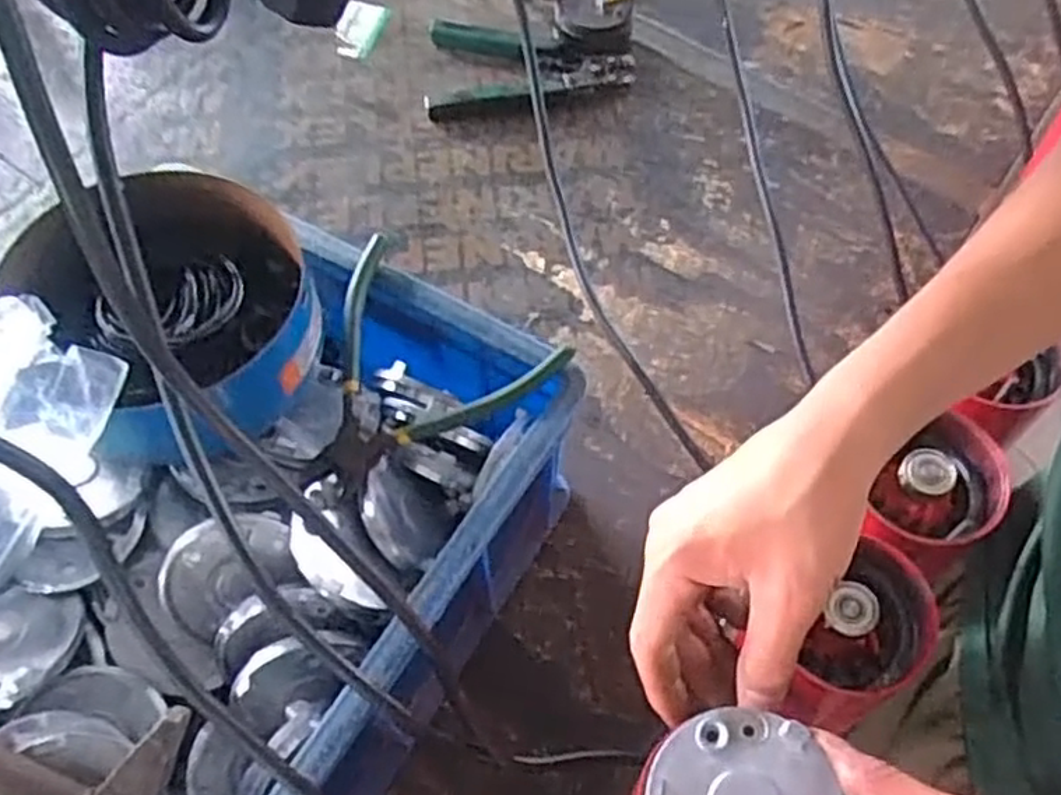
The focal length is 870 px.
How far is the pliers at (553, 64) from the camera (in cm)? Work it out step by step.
Opposite edges: (435, 48), (632, 55)
Physical size parallel to the image plane ≈ 17.6 cm
Size in the image = √((632 - 435)² + (55 - 48)²) = 197 px
Distance from the camera = focal length · physical size / size in the image = 870 · 17.6 / 197 = 77.7 cm
